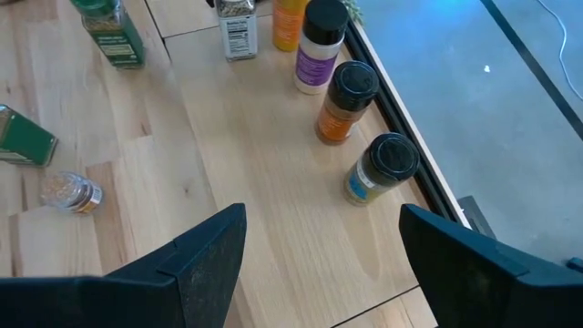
1. If y coordinates were measured upward from the bottom edge of the photo, which of the purple-labelled jar at (319,46) or the blue-labelled jar at (382,169) would have the larger y?
the purple-labelled jar
2. In photo terms, if a rope tied to the blue-labelled jar at (382,169) is pulled leftwards, does the blue-labelled jar at (382,169) move away from the centre or toward the centre?
toward the centre
